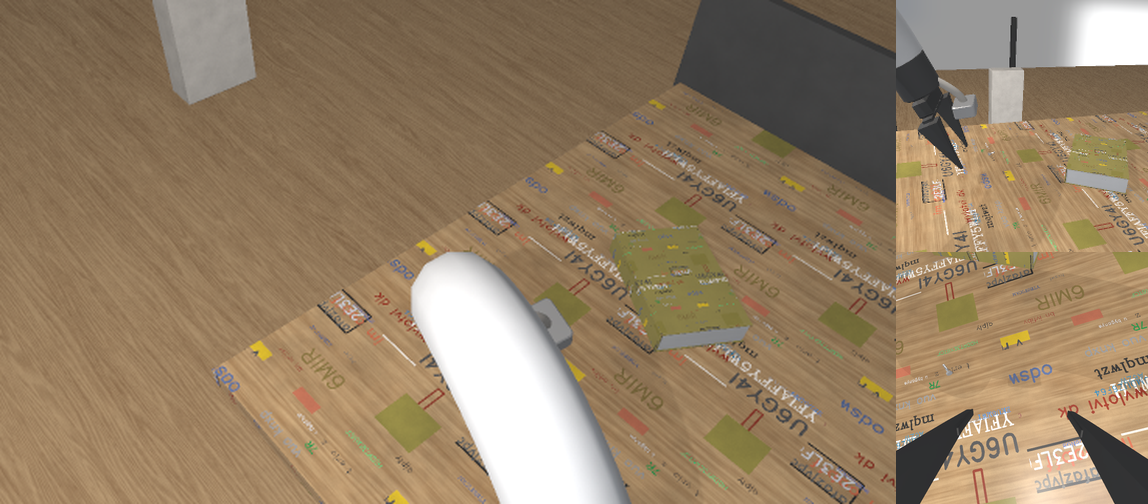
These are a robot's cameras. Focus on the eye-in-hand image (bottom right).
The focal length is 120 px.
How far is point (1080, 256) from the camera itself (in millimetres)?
177

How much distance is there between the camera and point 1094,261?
0.17 m

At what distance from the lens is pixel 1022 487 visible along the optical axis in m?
0.13

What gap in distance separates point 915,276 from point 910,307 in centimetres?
6.2

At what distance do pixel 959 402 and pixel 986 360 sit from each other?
0.06 metres

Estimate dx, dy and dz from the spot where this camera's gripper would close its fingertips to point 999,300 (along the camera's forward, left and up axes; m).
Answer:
(0.084, 0.032, 0.140)

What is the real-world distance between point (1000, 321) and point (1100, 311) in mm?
133

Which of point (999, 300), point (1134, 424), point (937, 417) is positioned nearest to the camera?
point (1134, 424)

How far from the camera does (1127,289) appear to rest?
0.523 ft

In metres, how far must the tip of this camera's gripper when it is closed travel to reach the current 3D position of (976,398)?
0.08

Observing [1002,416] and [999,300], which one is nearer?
[1002,416]

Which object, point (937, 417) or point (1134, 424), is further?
point (937, 417)

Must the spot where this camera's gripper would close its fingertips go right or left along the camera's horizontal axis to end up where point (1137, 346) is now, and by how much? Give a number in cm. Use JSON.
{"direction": "right", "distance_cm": 13.8}

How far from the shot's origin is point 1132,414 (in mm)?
131

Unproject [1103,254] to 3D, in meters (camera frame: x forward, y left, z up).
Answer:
(0.174, -0.116, 0.176)

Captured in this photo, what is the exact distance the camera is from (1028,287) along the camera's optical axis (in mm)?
177

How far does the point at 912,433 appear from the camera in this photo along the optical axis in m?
0.15

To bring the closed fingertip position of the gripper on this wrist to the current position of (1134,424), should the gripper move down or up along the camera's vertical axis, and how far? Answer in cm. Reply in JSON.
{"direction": "down", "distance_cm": 2.3}

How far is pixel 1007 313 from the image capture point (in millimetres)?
172

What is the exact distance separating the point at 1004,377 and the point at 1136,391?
152mm

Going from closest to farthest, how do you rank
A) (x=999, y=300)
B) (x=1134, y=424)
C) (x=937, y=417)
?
(x=1134, y=424) < (x=937, y=417) < (x=999, y=300)

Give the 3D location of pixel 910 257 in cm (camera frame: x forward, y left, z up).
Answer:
(21.6, 19.9, 21.4)

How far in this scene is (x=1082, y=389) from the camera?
141 millimetres

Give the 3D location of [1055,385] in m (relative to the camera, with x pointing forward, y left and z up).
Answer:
(0.146, -0.040, -0.009)

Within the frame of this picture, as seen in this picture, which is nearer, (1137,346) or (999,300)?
(1137,346)

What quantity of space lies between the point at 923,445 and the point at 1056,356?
0.470 ft

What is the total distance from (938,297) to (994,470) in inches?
10.14
